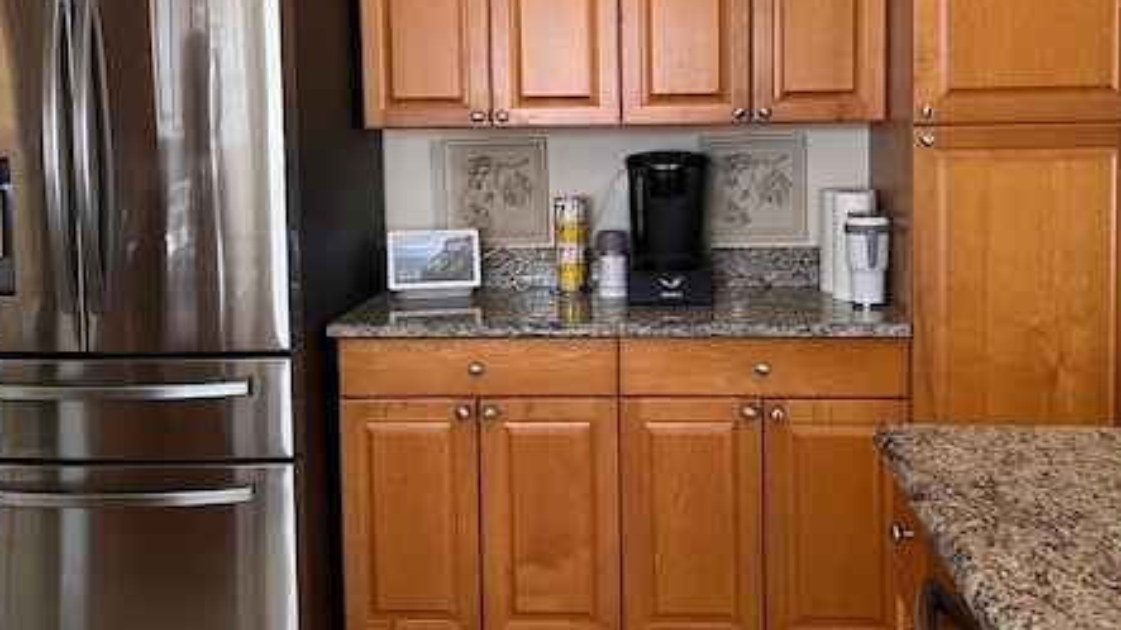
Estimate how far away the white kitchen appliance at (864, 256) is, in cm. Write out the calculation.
Edge pixels: (867, 214), (867, 309)
Actual span ≈ 23.3 cm
Span in the image = 309 - 214 = 95 px
Focal length ≈ 1070 px
Depth = focal length · actual span / span in the image = 1070 · 23.3 / 95 = 262.4 cm
